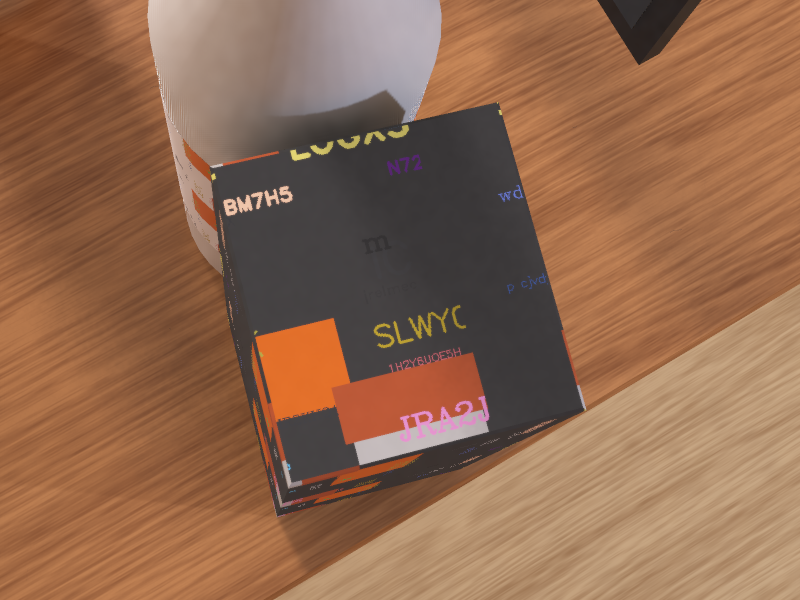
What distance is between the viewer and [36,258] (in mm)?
524

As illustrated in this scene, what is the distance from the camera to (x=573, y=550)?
4.530 ft

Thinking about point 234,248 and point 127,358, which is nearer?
point 234,248

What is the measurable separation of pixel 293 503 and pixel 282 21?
0.165 meters

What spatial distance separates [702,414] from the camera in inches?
55.94

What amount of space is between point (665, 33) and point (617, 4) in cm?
2.2

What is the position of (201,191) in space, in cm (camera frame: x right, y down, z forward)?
(-6.1, -3.3, 42.3)

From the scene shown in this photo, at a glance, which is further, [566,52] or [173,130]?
[566,52]

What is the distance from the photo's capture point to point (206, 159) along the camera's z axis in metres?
0.380

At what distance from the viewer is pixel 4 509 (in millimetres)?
505

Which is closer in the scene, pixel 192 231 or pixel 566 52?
pixel 192 231

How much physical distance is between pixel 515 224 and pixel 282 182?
56mm

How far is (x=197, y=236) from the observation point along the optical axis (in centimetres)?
50.7

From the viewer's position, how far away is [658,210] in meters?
0.553

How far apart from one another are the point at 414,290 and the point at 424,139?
0.122 ft

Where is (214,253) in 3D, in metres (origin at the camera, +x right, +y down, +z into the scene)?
(-0.068, -0.017, 0.501)

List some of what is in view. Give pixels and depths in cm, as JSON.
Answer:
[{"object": "box", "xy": [389, 306], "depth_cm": 32.2}]

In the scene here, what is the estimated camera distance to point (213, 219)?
1.463 feet
